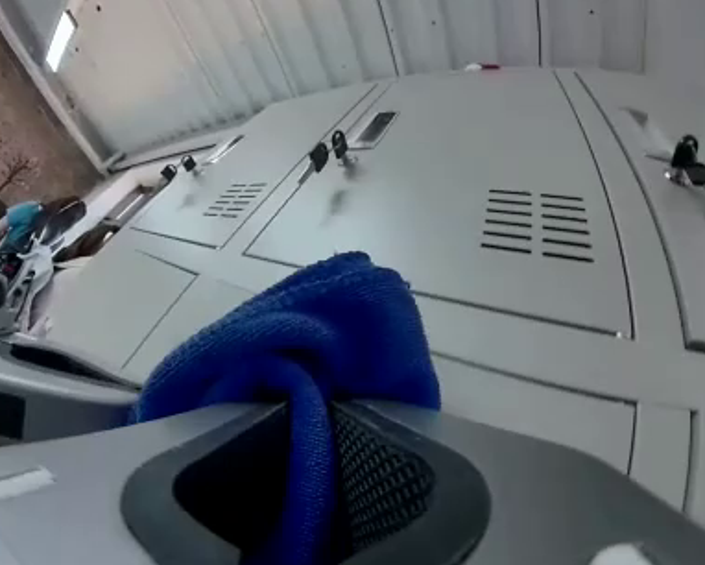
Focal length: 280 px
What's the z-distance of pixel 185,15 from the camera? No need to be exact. 121 centimeters
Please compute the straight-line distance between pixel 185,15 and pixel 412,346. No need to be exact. 246 centimeters
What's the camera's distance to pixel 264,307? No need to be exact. 10 centimeters
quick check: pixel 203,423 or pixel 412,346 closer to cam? Pixel 203,423
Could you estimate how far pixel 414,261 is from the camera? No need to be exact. 17 centimeters
